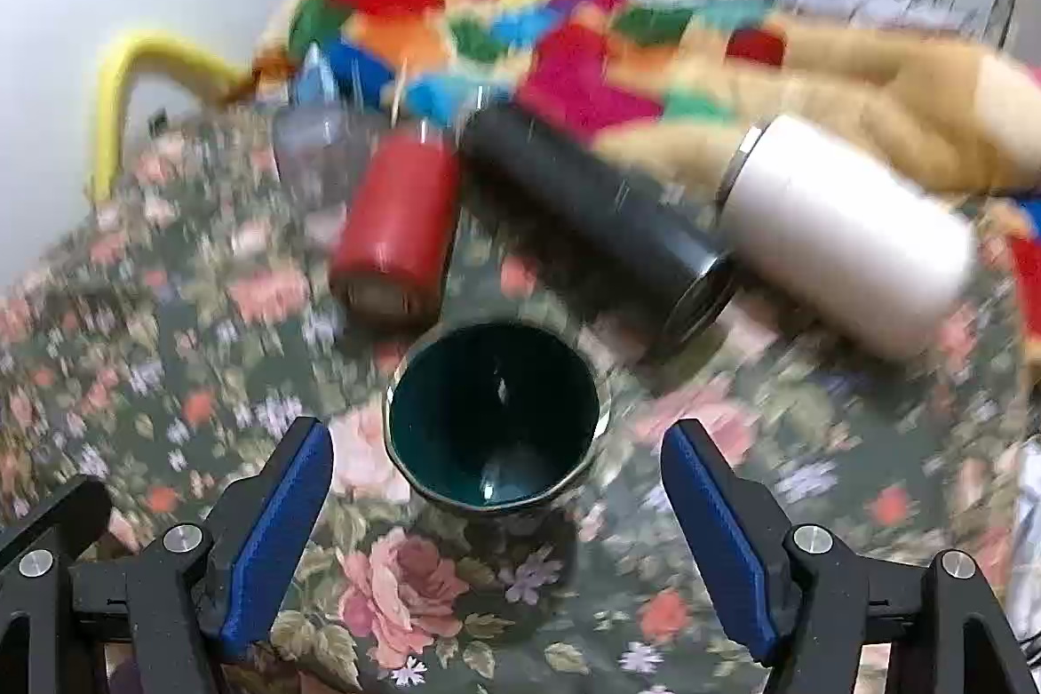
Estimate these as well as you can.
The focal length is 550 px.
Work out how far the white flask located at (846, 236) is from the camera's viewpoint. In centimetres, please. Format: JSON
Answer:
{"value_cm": 22}
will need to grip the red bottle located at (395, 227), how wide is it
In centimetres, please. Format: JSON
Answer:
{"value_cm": 6}
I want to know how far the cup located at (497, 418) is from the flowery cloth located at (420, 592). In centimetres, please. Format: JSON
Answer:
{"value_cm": 9}
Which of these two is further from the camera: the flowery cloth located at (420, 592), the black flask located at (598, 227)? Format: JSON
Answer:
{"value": "black flask"}
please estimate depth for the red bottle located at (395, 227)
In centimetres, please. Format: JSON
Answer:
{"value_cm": 28}
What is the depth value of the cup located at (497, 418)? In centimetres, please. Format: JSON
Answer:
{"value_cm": 22}
